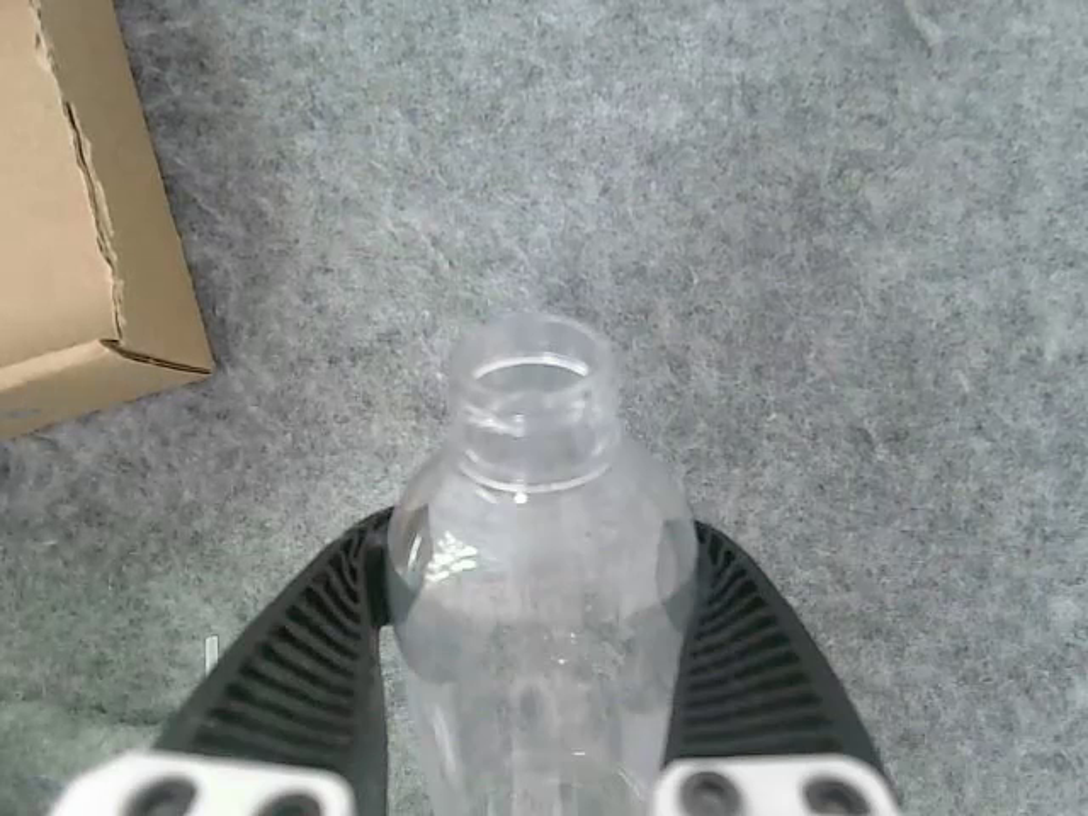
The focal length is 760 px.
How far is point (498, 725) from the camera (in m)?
0.12
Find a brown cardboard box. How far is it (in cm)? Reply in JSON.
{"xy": [73, 123], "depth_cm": 16.8}
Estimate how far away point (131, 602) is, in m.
0.21
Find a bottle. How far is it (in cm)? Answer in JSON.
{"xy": [541, 577], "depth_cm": 11.5}
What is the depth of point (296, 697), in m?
0.09
